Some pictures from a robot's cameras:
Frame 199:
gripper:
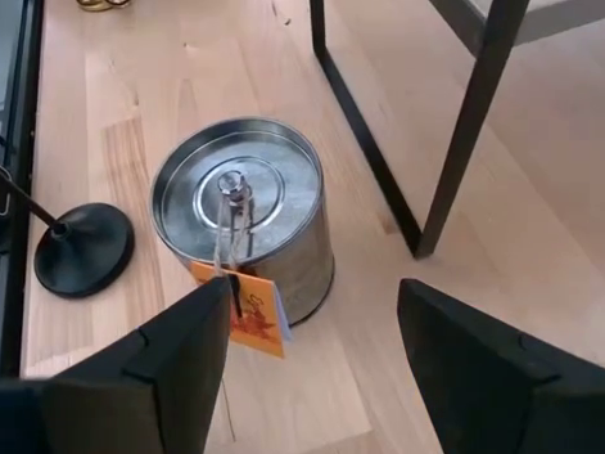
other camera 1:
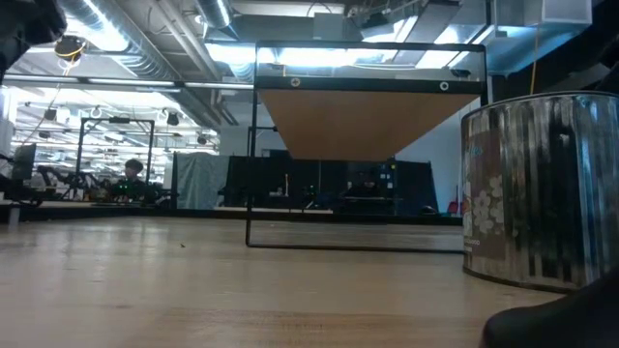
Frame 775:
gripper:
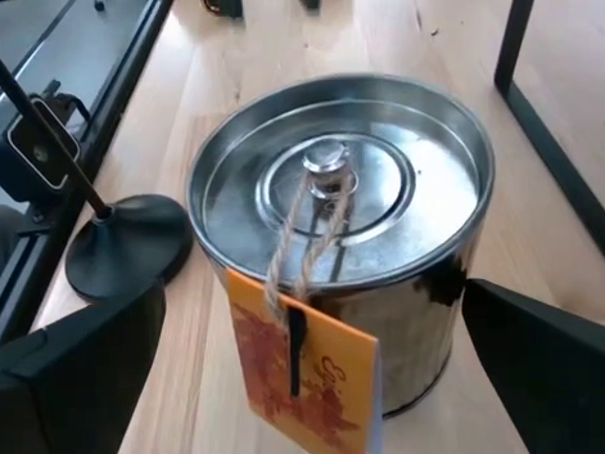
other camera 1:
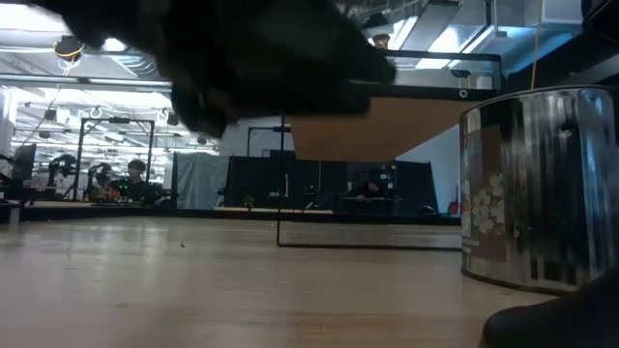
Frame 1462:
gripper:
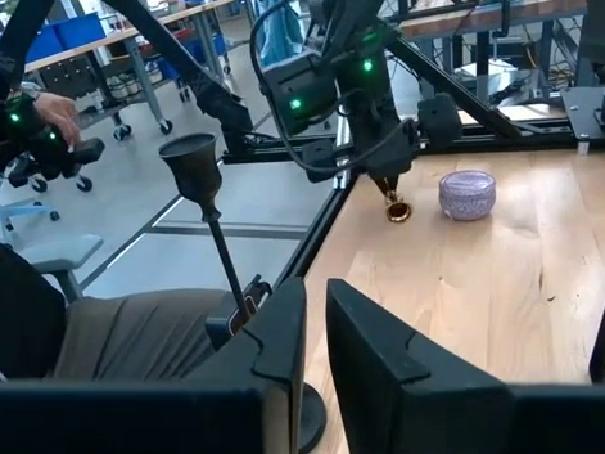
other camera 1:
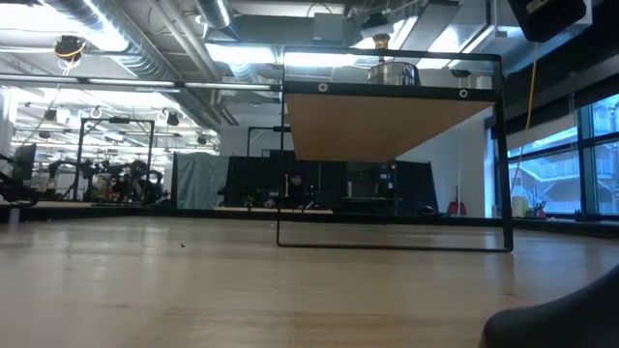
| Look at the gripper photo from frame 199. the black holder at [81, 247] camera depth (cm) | 26.0 |
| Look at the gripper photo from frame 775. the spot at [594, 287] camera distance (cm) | 16.6 |
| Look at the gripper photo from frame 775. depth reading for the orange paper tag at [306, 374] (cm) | 8.5 |
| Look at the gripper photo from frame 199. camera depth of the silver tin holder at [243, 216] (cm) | 17.1 |
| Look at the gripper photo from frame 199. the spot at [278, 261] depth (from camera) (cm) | 16.5 |
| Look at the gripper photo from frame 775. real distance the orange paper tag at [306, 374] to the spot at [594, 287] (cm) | 13.8 |
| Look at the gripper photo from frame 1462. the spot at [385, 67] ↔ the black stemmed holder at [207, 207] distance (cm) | 29.9 |
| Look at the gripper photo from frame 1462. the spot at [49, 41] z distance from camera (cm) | 293.7 |
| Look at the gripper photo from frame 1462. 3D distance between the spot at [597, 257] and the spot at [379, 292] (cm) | 20.6 |
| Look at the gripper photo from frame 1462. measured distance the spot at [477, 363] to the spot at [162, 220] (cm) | 233.6 |
